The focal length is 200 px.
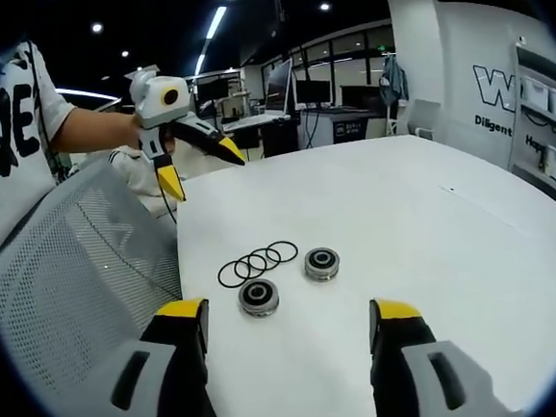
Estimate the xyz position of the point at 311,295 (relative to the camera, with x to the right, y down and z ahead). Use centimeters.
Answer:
(3.6, 9.6, 20.9)

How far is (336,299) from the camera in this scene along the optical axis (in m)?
0.199

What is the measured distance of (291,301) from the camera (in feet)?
0.670

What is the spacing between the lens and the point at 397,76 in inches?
66.10

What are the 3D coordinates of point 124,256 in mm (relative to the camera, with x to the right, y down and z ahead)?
(-194, 61, 199)

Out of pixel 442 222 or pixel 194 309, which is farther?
pixel 442 222

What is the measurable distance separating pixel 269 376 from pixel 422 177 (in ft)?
1.794

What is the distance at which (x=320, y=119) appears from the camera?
2073mm

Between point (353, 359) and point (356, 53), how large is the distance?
428.4 centimetres

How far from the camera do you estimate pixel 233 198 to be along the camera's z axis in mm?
428

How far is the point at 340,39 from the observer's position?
9.580ft

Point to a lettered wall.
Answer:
(499, 85)

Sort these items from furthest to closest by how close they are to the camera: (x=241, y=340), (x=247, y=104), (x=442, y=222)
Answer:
1. (x=247, y=104)
2. (x=442, y=222)
3. (x=241, y=340)

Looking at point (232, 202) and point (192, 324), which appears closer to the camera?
point (192, 324)

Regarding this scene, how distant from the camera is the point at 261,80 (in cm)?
456.3

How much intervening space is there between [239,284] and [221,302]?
3.2cm

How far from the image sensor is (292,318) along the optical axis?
0.611 feet

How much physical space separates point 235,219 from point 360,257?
22.1cm
